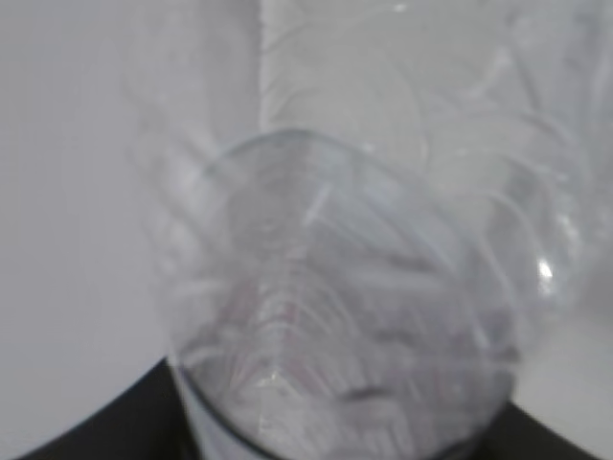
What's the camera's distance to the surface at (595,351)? 24 centimeters from the camera.
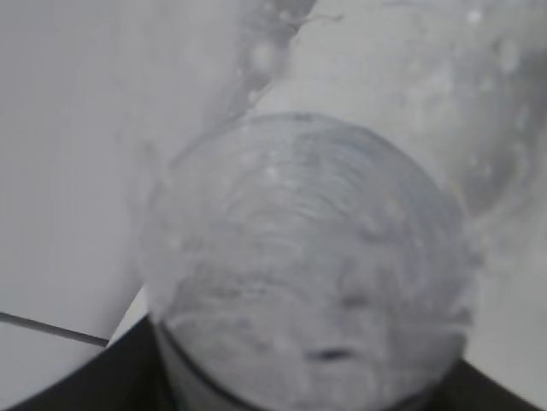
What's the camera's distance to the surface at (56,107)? 33 centimeters from the camera.
